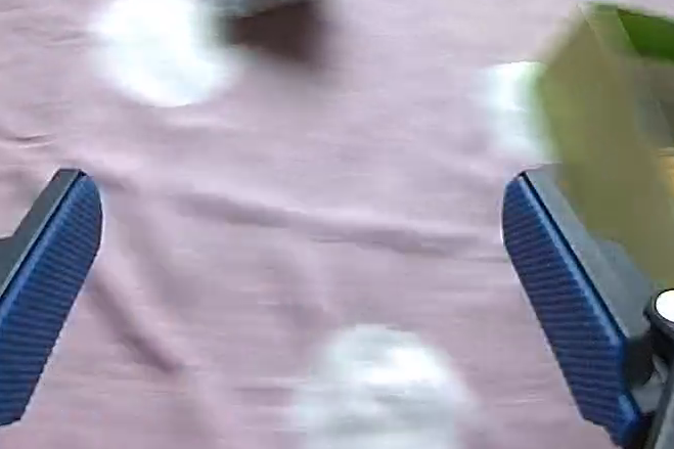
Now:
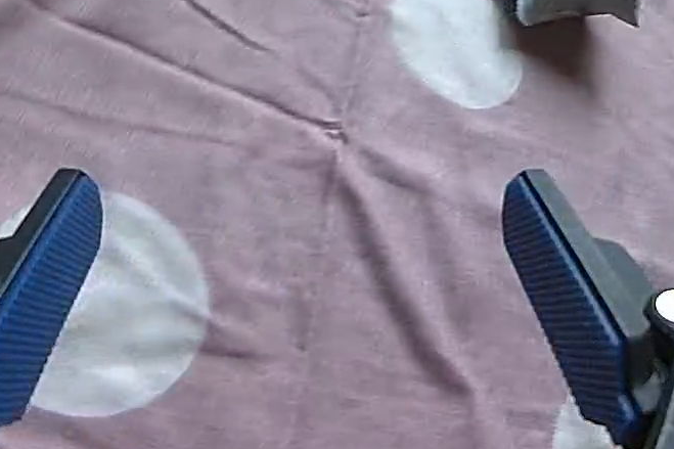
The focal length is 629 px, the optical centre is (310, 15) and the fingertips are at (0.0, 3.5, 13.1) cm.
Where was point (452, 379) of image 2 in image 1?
[163, 358]
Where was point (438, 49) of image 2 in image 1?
[142, 57]
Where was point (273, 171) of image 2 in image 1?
out of view
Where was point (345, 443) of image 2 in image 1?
[62, 422]
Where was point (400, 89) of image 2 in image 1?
[102, 98]
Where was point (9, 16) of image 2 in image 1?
out of view
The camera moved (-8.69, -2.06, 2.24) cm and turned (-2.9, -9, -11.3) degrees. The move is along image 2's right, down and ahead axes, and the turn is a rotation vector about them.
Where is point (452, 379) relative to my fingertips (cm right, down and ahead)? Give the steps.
In image 1: (163, 358)
Lens distortion: too large to triangulate
Estimated depth ≈ 17.7 cm
Right of the camera ≈ 4.7 cm
Down from the camera ≈ 11.9 cm
From the fingertips = (right, down, depth) - fingertips = (4.7, 11.9, 17.7) - (0.0, 3.5, 13.1) = (4.7, 8.4, 4.6) cm
Would closing now pinch that exact spot? no
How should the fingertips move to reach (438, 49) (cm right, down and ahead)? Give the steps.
In image 1: (142, 57)
Lens distortion: small
With the camera's turn undone = (142, 57) rotated by (2.9, 9, 11.3) degrees = (242, 1)
Parallax in x = 242 - 438 = -196 px
Pixels from centre = 242 - 310 = -68 px
Depth = (focal length × move right - pixels from centre × move ahead) / parallax = (629 × (-8.69) - (-68) × 2.24) / (-196) = (-5466.01 - (-152.32)) / (-196) = -5313.69 / (-196) = 27.1 cm
Right of the camera = (x - centre x) × depth / focal length = (438 - 310) × 27.1 / 629 = 5.5 cm
Down from the camera = (y - centre y) × depth / focal length = (49 - 15) × 27.1 / 629 = 1.5 cm
From the fingertips = (right, down, depth) - fingertips = (5.5, 1.5, 27.1) - (0.0, 3.5, 13.1) = (5.5, -2.0, 14.0) cm
Would closing now pinch that exact spot? no
